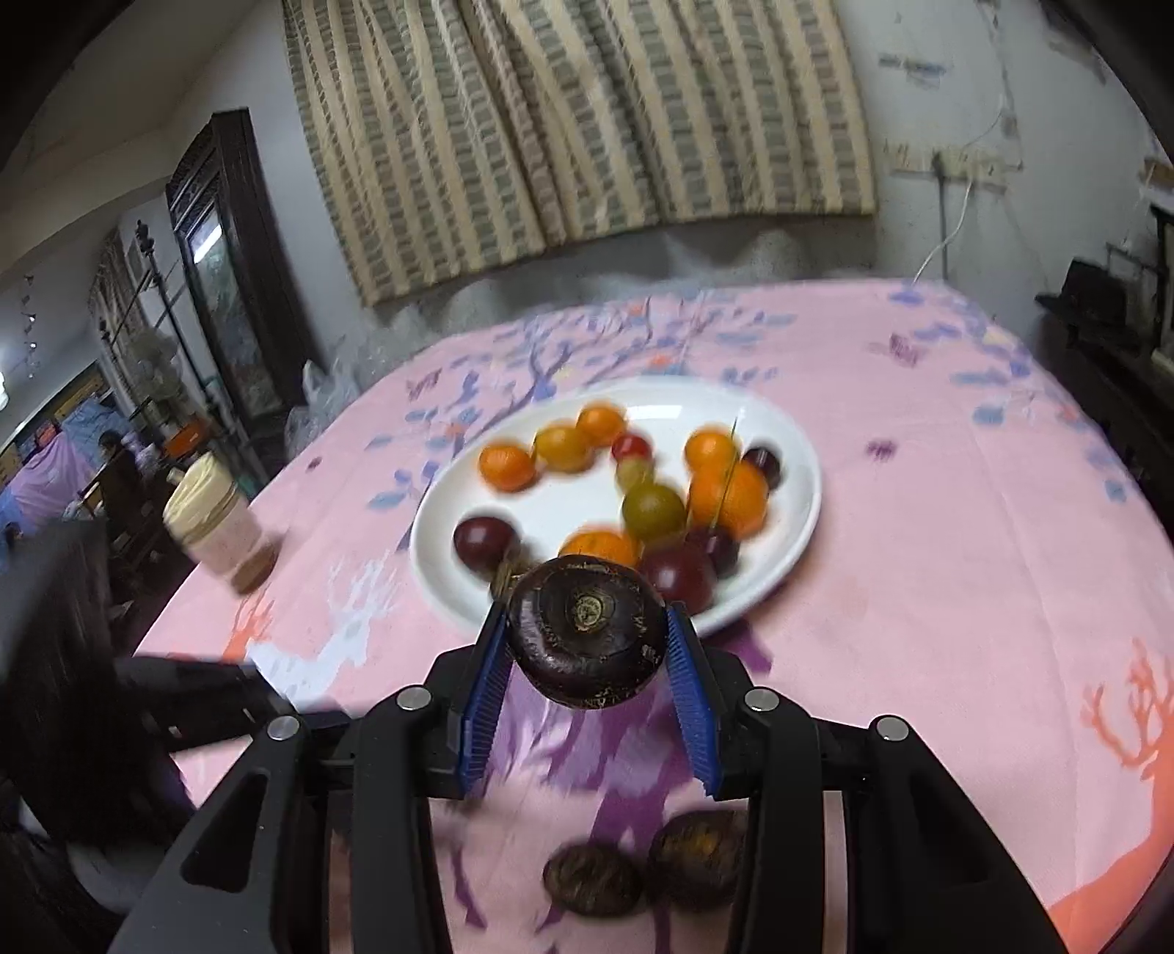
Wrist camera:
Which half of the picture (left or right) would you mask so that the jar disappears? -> left
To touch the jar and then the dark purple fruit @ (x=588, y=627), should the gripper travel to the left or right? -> right
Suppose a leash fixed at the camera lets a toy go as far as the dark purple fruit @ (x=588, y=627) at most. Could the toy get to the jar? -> no
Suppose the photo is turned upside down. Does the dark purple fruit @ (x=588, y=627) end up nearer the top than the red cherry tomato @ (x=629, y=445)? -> yes
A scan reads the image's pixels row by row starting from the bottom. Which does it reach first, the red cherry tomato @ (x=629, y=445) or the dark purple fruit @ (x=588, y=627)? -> the dark purple fruit
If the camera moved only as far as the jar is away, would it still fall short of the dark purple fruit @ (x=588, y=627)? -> no
